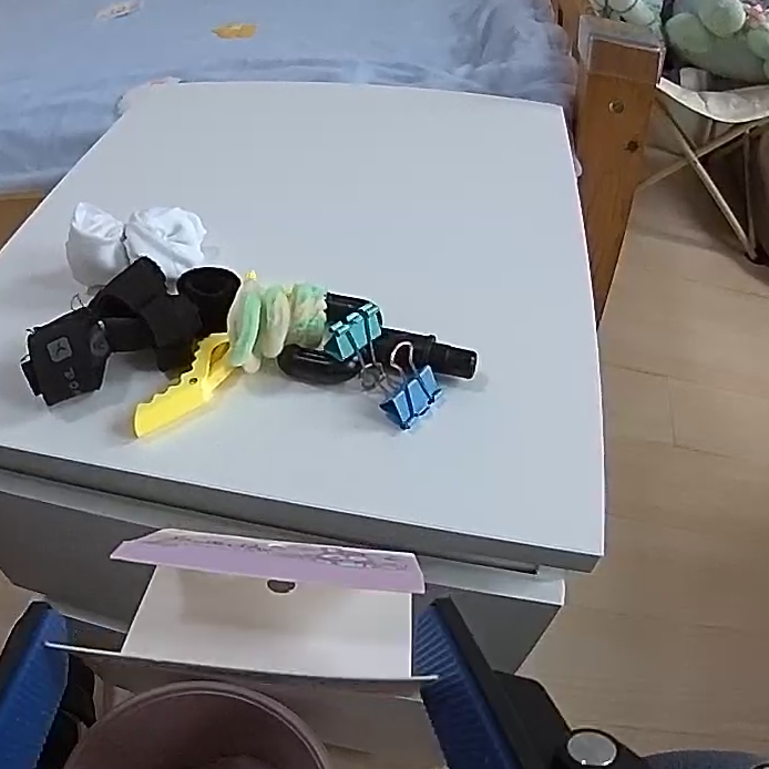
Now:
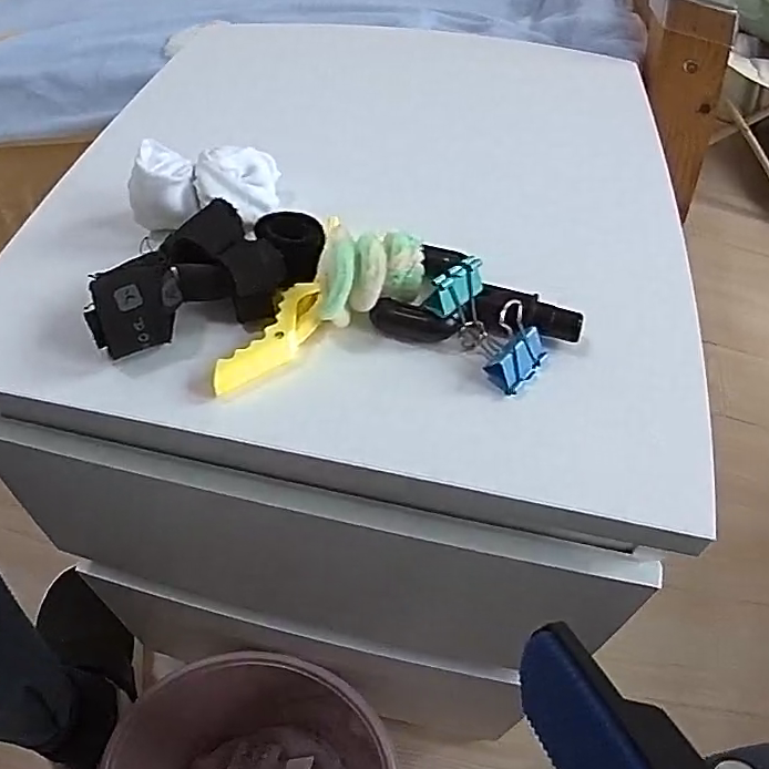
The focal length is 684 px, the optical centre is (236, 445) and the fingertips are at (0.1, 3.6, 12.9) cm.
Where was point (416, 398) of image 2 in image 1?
[318, 435]
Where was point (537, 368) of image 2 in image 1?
[432, 404]
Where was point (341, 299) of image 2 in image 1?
[248, 347]
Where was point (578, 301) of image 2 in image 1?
[472, 341]
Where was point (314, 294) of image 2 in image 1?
[226, 343]
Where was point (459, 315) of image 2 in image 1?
[358, 358]
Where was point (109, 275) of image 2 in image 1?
[45, 329]
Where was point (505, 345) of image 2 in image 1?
[401, 383]
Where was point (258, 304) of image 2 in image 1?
[177, 353]
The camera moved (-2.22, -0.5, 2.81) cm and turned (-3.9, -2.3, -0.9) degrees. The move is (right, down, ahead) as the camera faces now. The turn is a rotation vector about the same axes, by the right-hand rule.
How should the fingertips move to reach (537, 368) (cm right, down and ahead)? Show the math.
Match in image 1: (432, 404)
Lens distortion: too large to triangulate
Estimated depth: about 24.1 cm
Right of the camera: about 11.5 cm
Down from the camera: about -2.9 cm
Offset = (right, down, depth) - fingertips = (11.5, -2.9, 24.1) - (0.1, 3.6, 12.9) = (11.4, -6.5, 11.2) cm
Between the fingers? no
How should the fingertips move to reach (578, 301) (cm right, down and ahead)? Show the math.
Match in image 1: (472, 341)
Lens distortion: too large to triangulate
Estimated depth: about 26.1 cm
Right of the camera: about 14.6 cm
Down from the camera: about -6.1 cm
Offset = (right, down, depth) - fingertips = (14.6, -6.1, 26.1) - (0.1, 3.6, 12.9) = (14.5, -9.7, 13.2) cm
Between the fingers? no
